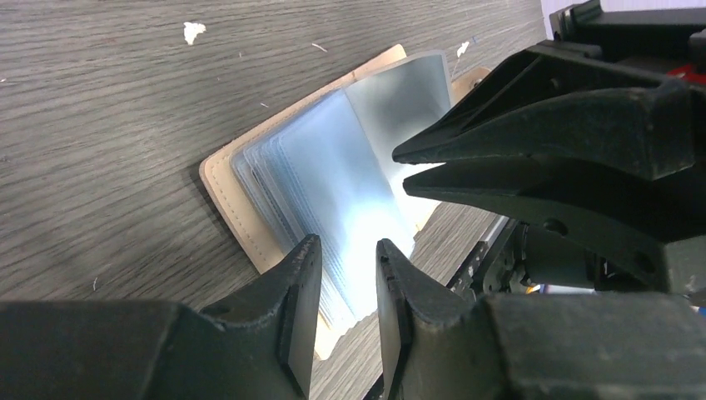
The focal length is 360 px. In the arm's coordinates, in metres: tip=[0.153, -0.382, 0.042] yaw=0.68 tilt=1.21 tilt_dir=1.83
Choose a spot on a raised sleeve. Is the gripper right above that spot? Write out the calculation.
Raised sleeve: pixel (404, 87)
Where the gripper would land: (332, 245)
Offset right in the picture ≈ 0.060 m
Offset up in the picture ≈ 0.094 m
Picture right, in the arm's axes = (cos(yaw), sin(yaw)) = (cos(0.68), sin(0.68)) = (0.778, 0.629)
Picture up, in the arm's axes = (-sin(yaw), cos(yaw)) = (-0.629, 0.778)
Move = offset right × picture right + offset up × picture up = 0.060 × (0.778, 0.629) + 0.094 × (-0.629, 0.778) = (-0.012, 0.111) m
New position = tip + move = (0.153, -0.382) + (-0.012, 0.111) = (0.141, -0.271) m
Length of the move = √((-0.012)² + 0.111²) = 0.112 m
Lined up (within 0.02 m)? 0.112 ≥ 0.02, so no
